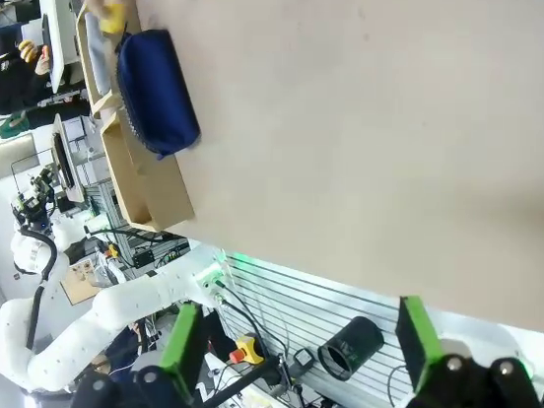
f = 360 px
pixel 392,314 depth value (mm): 565
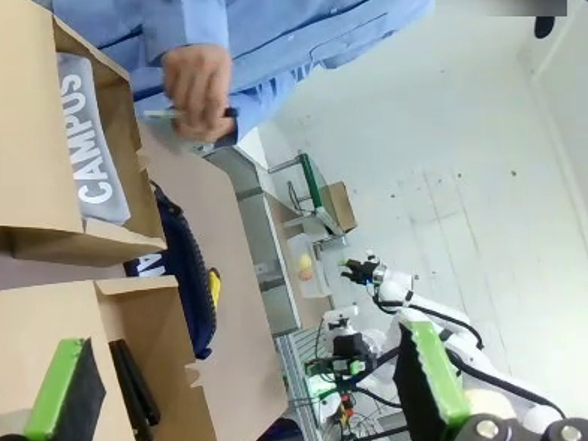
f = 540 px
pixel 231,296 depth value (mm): 1059
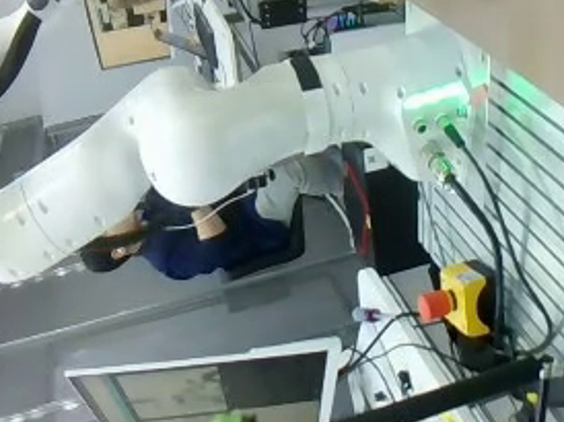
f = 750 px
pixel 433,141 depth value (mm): 873
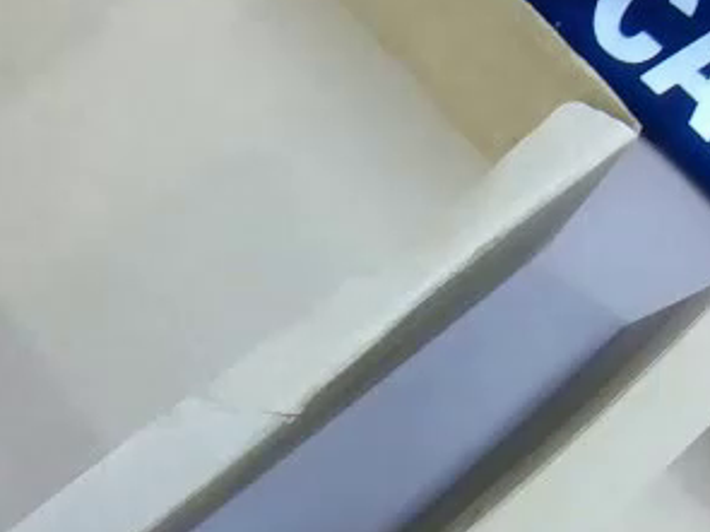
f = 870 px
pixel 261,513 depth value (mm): 230
